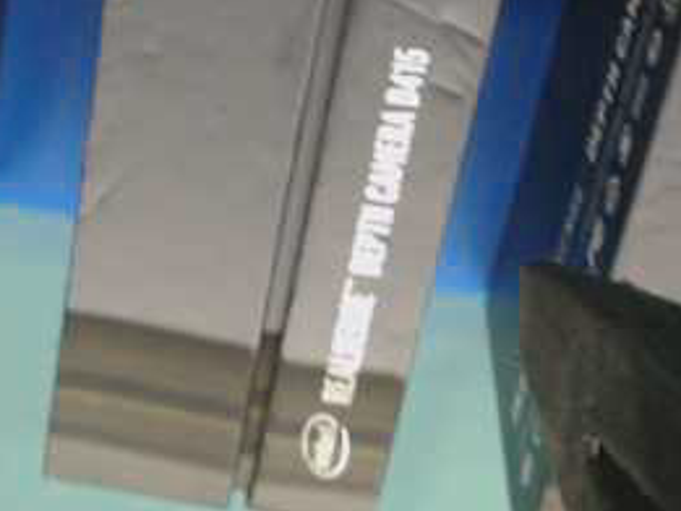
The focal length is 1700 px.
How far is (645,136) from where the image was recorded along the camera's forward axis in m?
0.25

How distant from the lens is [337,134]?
0.803 feet

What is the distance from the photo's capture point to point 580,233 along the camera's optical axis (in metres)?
0.28

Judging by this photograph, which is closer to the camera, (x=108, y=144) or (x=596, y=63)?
(x=108, y=144)

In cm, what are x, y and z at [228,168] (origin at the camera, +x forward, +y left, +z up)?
(24.7, 1.6, 1.3)

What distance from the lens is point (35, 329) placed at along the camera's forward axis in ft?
1.27

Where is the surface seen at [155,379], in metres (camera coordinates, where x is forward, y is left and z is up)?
(0.264, 0.029, -0.019)

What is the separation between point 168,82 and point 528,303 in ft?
0.33

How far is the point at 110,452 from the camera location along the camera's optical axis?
0.27 m

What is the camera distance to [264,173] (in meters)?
0.25

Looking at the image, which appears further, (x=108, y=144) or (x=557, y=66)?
(x=557, y=66)

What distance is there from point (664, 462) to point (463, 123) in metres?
0.13

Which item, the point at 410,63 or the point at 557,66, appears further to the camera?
the point at 557,66

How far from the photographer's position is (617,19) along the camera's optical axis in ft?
0.93

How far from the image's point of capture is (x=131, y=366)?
10.35 inches

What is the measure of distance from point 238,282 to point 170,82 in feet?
0.11

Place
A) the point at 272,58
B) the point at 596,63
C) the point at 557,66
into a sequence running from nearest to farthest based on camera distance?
the point at 272,58, the point at 596,63, the point at 557,66

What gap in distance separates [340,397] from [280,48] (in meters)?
0.06

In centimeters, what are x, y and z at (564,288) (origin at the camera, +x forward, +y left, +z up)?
(14.4, -1.9, -0.3)

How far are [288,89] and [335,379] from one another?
1.90 inches

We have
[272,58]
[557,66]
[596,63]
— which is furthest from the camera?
[557,66]

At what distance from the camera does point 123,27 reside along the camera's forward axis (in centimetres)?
23.8
